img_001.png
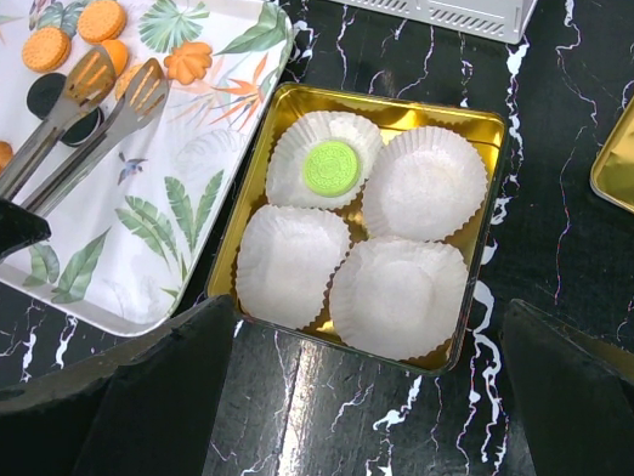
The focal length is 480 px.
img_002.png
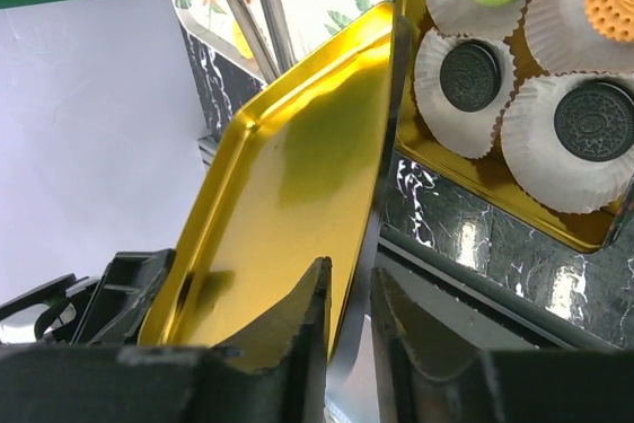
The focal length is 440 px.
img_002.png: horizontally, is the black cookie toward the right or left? right
